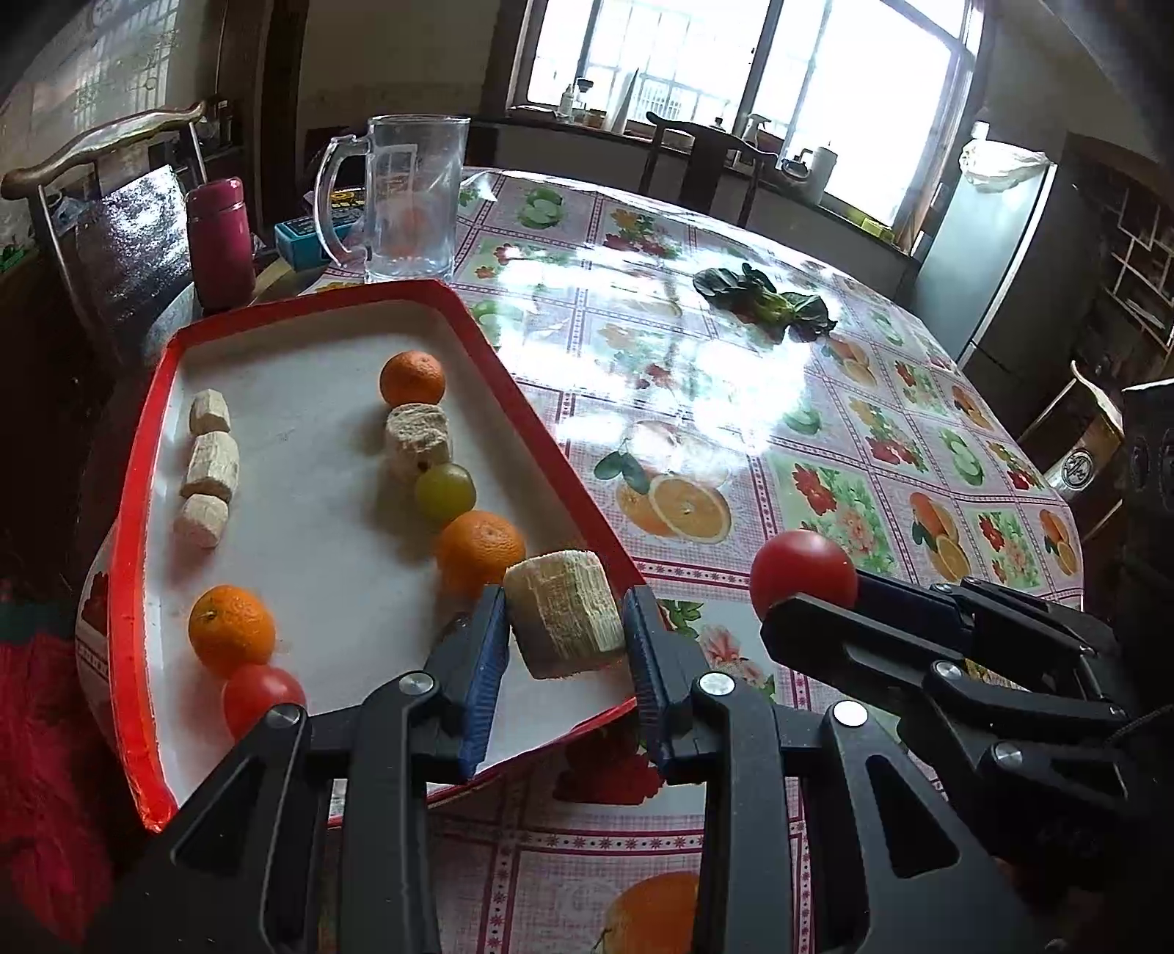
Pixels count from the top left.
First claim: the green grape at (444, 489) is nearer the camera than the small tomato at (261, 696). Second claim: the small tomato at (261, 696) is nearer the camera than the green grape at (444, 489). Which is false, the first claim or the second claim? the first claim
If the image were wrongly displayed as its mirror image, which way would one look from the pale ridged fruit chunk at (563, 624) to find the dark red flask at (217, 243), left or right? right
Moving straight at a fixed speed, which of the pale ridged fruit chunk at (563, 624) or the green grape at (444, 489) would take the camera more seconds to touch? the green grape
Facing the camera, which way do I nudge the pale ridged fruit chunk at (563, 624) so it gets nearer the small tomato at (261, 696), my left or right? right
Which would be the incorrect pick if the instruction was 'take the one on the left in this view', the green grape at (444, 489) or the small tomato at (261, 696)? the green grape
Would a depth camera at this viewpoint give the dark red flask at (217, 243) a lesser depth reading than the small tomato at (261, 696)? no
